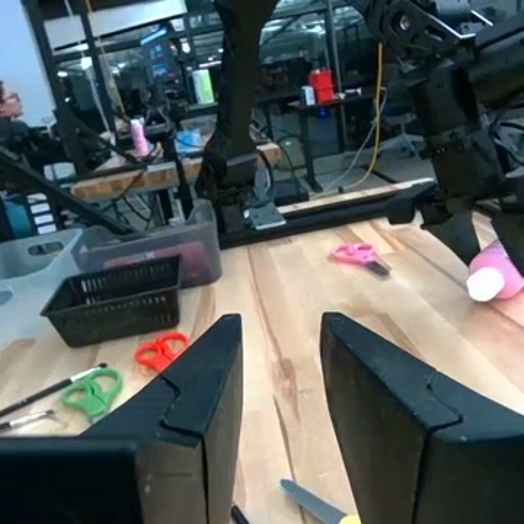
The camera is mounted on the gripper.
keeping the gripper still, which horizontal direction in the frame should the pink paint bottle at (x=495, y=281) go to line up with it? left
The gripper stays where it is. In which sideways direction in the picture should the green scissors be moved to line up with it? right
In the image, does the pink paint bottle appear up or down from the green scissors? up
